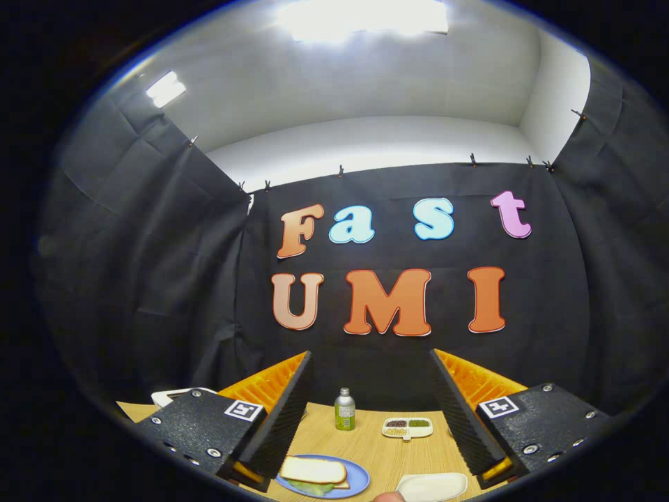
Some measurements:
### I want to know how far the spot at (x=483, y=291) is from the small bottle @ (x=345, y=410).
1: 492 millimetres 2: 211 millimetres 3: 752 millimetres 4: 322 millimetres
3

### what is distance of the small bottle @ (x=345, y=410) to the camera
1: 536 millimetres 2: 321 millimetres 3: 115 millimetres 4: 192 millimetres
1

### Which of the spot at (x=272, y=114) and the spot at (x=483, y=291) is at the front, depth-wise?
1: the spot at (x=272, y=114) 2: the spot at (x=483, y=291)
2

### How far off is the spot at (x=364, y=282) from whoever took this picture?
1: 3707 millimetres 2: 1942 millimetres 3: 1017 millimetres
3

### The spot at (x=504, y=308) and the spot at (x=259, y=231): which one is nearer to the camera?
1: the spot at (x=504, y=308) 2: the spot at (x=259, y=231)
1

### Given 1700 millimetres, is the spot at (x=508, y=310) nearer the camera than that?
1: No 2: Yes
2

